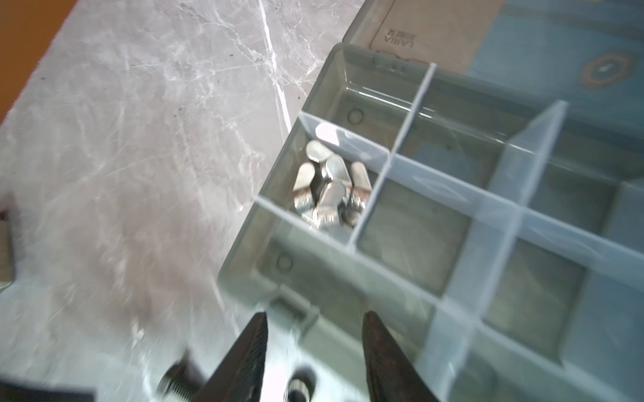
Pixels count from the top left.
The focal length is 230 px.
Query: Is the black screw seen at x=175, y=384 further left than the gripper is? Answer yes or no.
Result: Yes.
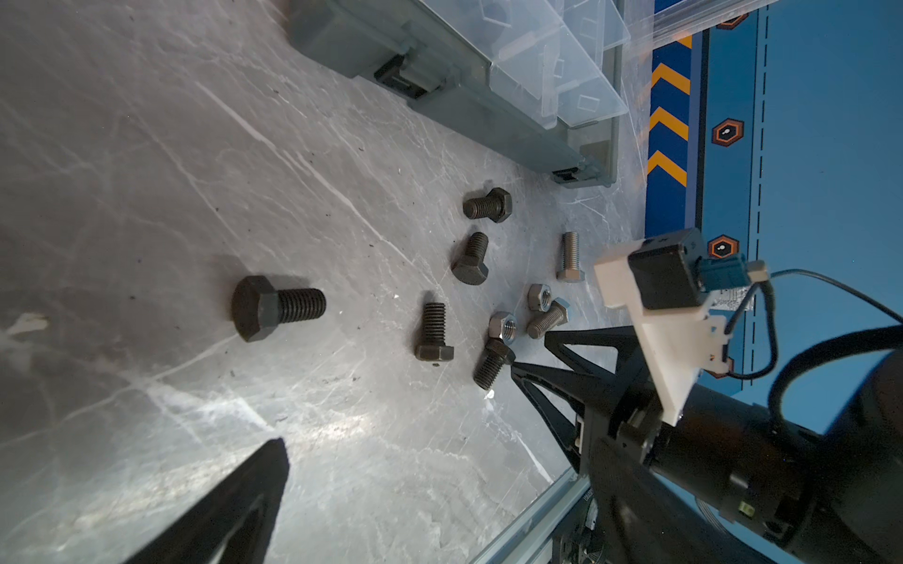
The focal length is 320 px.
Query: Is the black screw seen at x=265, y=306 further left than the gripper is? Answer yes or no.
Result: Yes.
